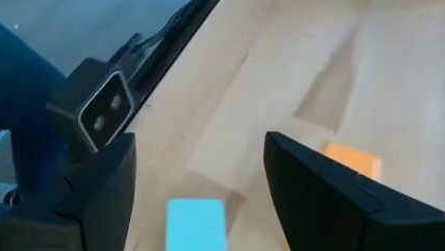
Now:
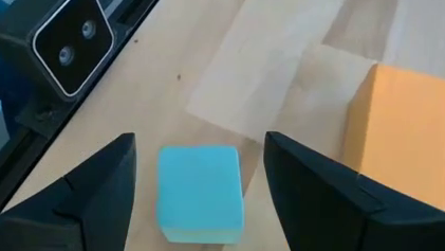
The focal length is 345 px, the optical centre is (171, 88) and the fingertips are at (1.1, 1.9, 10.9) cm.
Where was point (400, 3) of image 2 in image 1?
[356, 85]
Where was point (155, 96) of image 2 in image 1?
[163, 152]
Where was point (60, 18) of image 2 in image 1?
[98, 97]
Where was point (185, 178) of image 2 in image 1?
[186, 223]
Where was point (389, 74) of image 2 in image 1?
[336, 150]
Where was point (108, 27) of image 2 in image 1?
[129, 99]
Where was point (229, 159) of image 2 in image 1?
[218, 209]
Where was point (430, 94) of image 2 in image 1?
[361, 170]
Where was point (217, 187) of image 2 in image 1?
[207, 231]
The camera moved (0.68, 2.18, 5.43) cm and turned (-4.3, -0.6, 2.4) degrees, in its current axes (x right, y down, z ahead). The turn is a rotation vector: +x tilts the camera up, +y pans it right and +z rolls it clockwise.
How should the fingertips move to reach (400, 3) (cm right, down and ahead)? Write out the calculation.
Same point in image 1: (356, 85)
Lens distortion: small
With the camera's turn undone = (356, 85) rotated by (4.3, 0.6, -2.4) degrees = (361, 51)
Shift in y = 51 − 3 = 48 px
Pixels from centre = 51 − 88 = -37 px
Depth = (focal length × move down − pixels from centre × move ahead) / shift = (345 × 2.18 − (-37) × 5.43) / 48 = (752.1 − (-200.91)) / 48 = 953.01 / 48 = 19.9 cm
Right of the camera ≈ 13.4 cm
Down from the camera ≈ -5.0 cm
Offset = (right, down, depth) − fingertips = (13.4, -5.0, 19.9) − (1.1, 1.9, 10.9) = (12.3, -6.9, 9.0) cm
Between the fingers? no
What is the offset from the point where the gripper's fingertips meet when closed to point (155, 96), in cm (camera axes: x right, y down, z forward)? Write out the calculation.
Same point in image 1: (163, 152)
Lens distortion: small
With the camera's turn undone = (163, 152) rotated by (4.3, 0.6, -2.4) degrees = (169, 126)
Shift in y = 126 − 96 = 30 px
Pixels from centre = 126 − 88 = 38 px
Depth = (focal length × move down − pixels from centre × move ahead) / shift = (345 × 2.18 − 38 × 5.43) / 30 = (752.1 − 206.34) / 30 = 545.76 / 30 = 18.2 cm
Right of the camera = (x − centre x) × depth / focal length = (155 − 171) × 18.2 / 345 = -0.8 cm
Down from the camera = (y − centre y) × depth / focal length = (96 − 88) × 18.2 / 345 = 0.4 cm
Offset = (right, down, depth) − fingertips = (-0.8, 0.4, 18.2) − (1.1, 1.9, 10.9) = (-1.9, -1.5, 7.3) cm
Between the fingers? no
